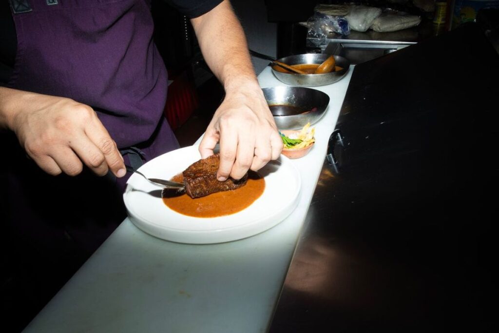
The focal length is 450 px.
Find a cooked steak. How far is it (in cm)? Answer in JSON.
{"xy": [208, 178], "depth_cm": 65.8}
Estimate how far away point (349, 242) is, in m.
0.554
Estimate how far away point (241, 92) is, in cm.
72.3
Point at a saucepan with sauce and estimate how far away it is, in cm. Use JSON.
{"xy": [307, 68], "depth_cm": 116.8}
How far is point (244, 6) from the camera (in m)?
1.962
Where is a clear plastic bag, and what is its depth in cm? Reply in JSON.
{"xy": [326, 27], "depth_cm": 154.2}
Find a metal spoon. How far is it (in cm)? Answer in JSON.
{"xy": [159, 181], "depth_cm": 67.2}
